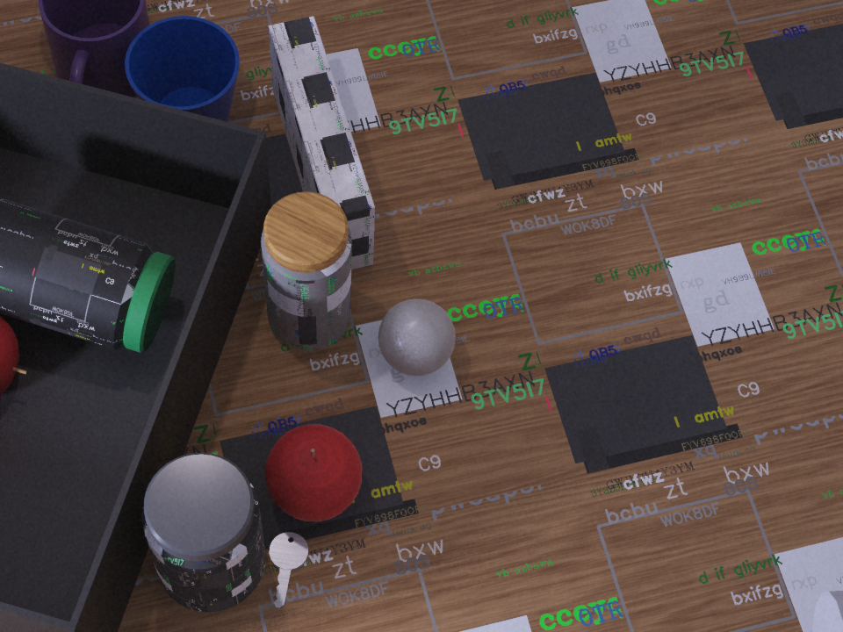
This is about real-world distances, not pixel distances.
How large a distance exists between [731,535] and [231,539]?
14.59 inches

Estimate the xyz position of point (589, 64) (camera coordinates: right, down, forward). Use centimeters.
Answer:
(13.8, -20.7, 139.4)

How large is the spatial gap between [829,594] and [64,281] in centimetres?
60.2

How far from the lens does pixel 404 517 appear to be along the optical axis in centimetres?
121.1

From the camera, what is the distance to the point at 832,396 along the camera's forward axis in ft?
4.159

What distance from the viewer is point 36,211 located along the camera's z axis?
1210mm

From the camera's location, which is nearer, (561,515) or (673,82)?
(561,515)

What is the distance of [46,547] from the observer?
3.894ft

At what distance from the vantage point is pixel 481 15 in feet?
4.634

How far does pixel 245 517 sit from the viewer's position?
1080 millimetres

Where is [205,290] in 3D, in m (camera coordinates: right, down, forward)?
(-0.147, -0.017, 1.152)

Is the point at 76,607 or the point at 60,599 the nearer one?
the point at 76,607

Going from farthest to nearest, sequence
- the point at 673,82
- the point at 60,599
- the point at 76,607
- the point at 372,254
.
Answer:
the point at 673,82 → the point at 372,254 → the point at 60,599 → the point at 76,607

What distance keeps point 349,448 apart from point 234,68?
0.313 m

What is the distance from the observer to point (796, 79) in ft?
4.581

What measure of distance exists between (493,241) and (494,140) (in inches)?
3.65

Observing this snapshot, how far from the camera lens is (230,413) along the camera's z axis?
4.072ft
